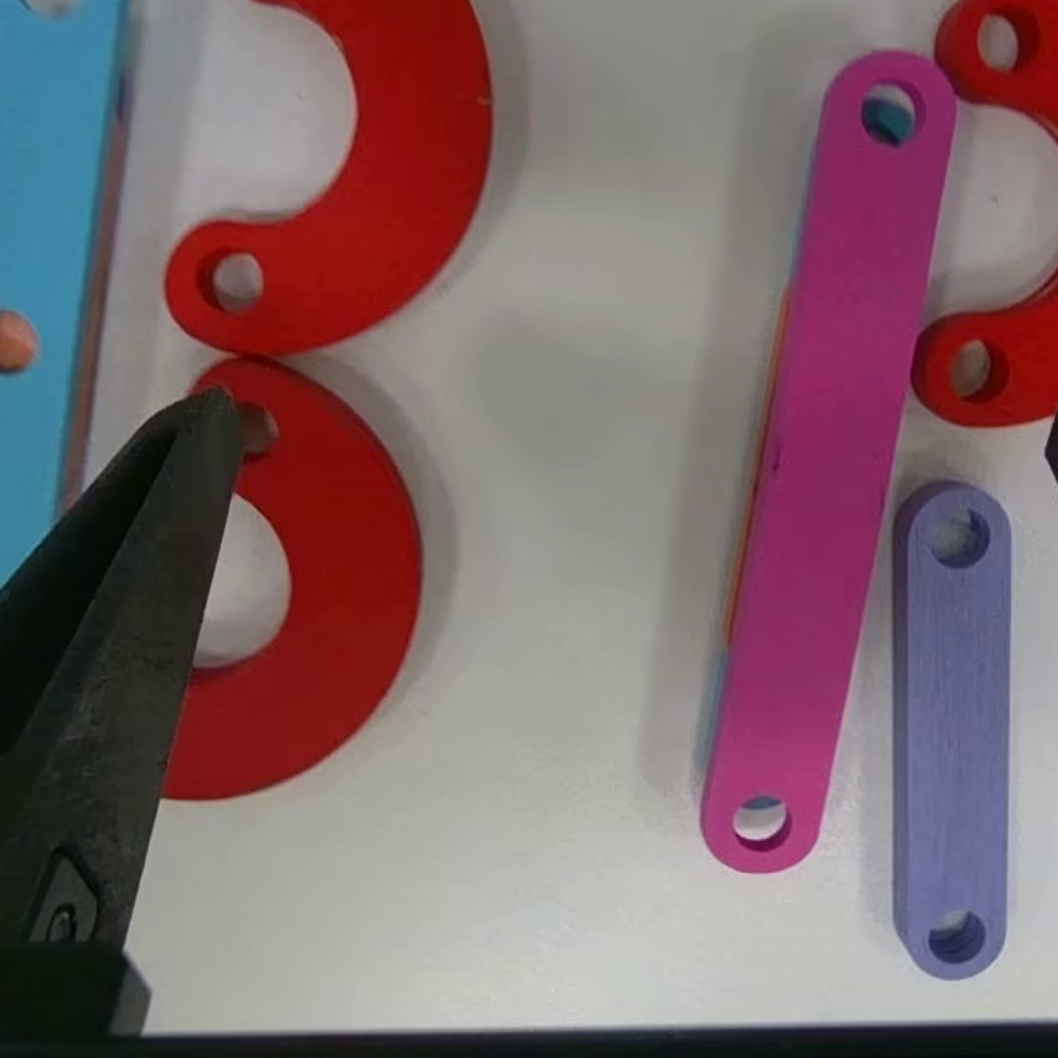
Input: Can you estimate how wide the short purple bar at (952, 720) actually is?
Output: 2 cm
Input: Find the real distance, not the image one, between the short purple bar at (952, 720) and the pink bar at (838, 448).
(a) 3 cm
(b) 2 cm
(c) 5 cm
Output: (c)
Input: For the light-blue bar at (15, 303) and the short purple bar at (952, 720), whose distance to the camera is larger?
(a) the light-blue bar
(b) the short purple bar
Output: (b)
